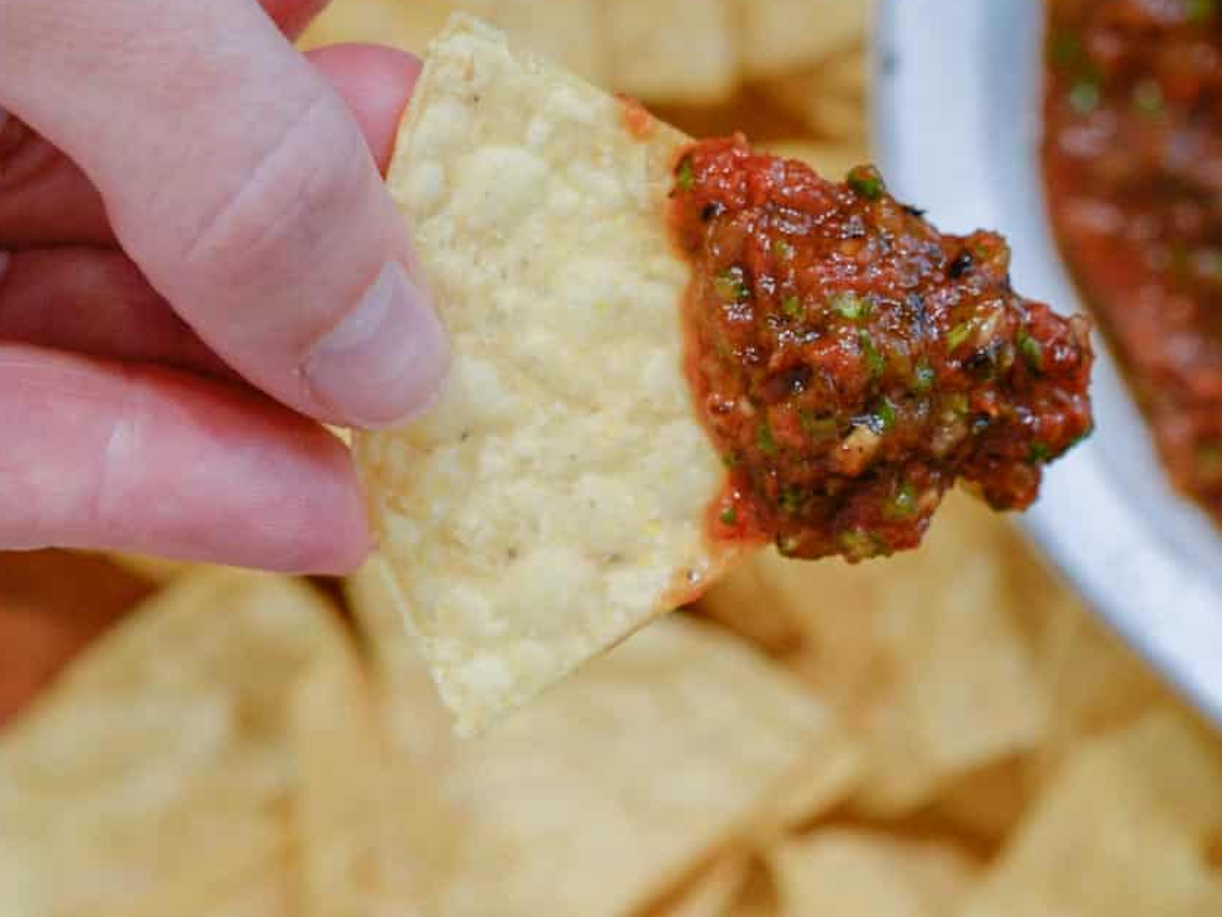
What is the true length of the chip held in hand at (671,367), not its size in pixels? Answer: 7.1 centimetres
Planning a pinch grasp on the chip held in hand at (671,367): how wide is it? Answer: 4.6 centimetres
